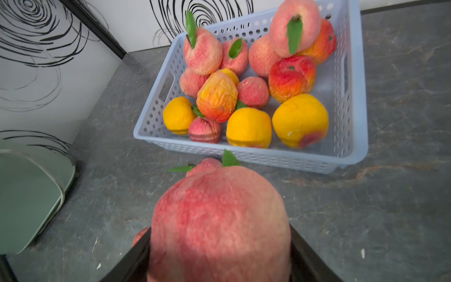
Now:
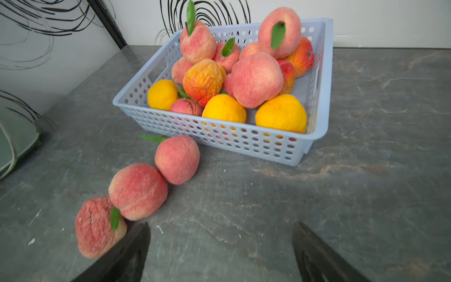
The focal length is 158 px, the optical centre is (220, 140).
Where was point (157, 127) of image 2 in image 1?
[179, 148]
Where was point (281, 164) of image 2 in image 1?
[313, 173]
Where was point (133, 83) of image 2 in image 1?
[147, 110]
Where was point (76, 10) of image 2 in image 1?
[71, 32]
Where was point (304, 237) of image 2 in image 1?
on the gripper
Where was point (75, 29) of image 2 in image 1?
[75, 52]
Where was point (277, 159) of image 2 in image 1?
[308, 169]
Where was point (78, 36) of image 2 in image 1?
[80, 58]
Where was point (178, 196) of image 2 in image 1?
hidden
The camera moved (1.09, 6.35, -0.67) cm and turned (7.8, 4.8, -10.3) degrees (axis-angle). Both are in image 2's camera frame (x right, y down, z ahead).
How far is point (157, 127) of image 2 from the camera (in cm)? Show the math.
In image 1: (179, 148)
Lens distortion: small
Corrected for the turn = (179, 148) rotated by (-7.8, -4.8, 10.3) degrees = (161, 161)
Disparity in y = 161 - 127 = 34 px
Pixels from centre = 161 - 140 = 21 px
Depth = (focal length * move down - pixels from centre * move ahead) / disparity = (158 * 6.35 - 21 * (-0.67)) / 34 = (1003.3 - (-14.07)) / 34 = 1017.37 / 34 = 29.9 cm
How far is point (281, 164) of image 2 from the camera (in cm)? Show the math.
In image 1: (313, 173)
Lens distortion: small
Corrected for the turn = (313, 173) rotated by (-7.8, -4.8, 10.3) degrees = (291, 209)
Disparity in y = 209 - 164 = 45 px
Pixels from centre = 209 - 140 = 69 px
Depth = (focal length * move down - pixels from centre * move ahead) / disparity = (158 * 6.35 - 69 * (-0.67)) / 45 = (1003.3 - (-46.23)) / 45 = 1049.53 / 45 = 23.3 cm
